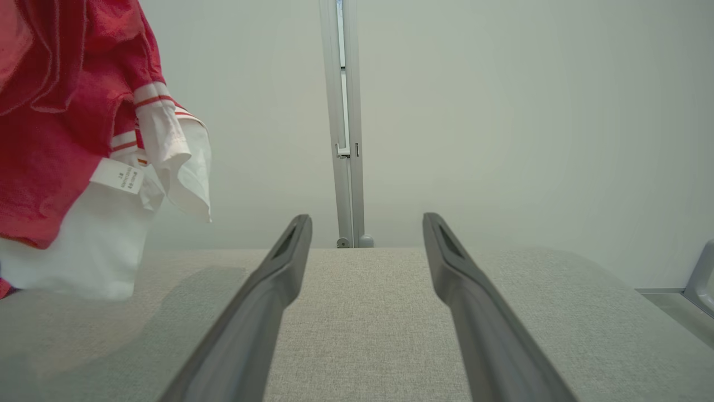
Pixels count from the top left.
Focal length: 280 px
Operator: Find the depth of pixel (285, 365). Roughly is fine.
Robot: 26 centimetres
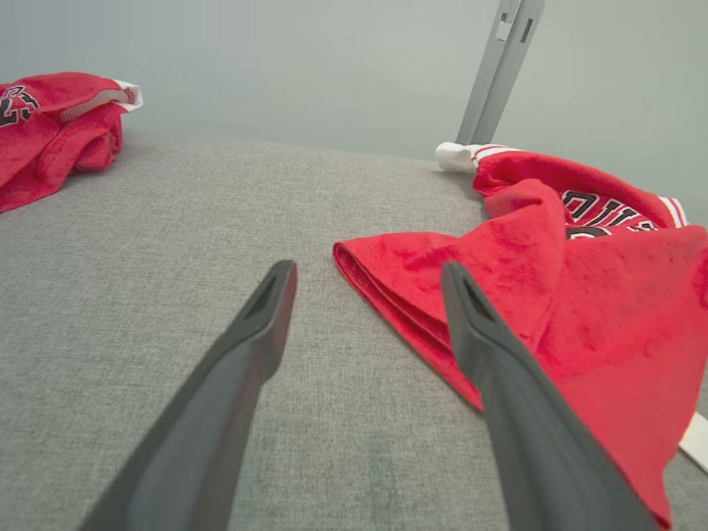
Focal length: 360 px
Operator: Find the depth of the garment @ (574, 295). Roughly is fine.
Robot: 21 centimetres
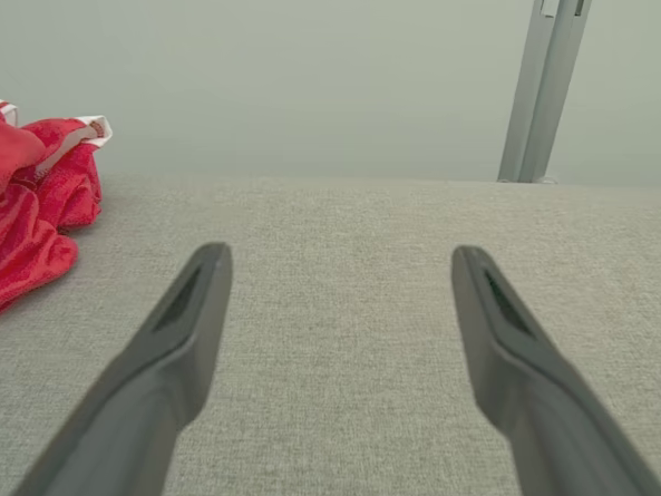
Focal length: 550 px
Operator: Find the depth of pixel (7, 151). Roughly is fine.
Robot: 30 centimetres
